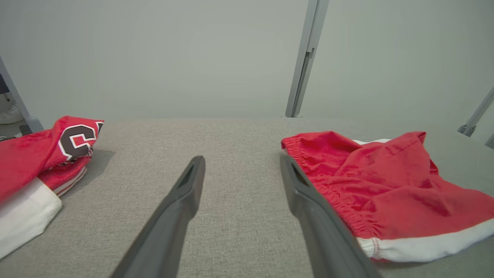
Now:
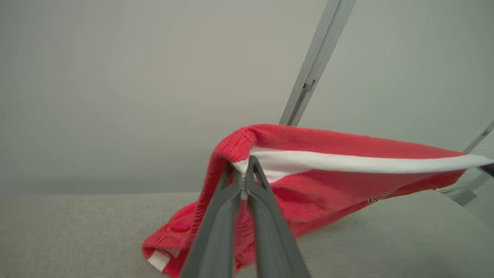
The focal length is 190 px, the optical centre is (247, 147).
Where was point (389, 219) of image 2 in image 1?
[378, 125]
